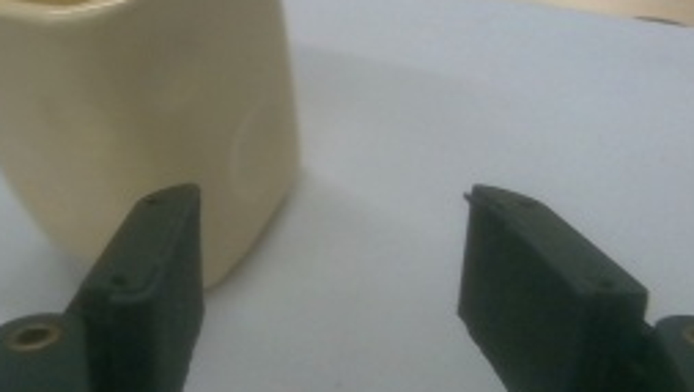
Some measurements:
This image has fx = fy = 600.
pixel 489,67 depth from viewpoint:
28.2 centimetres
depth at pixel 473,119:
25.8 centimetres
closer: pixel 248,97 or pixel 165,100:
pixel 165,100
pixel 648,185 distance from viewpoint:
23.0 centimetres
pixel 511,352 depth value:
8.9 centimetres
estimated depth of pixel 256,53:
17.1 centimetres
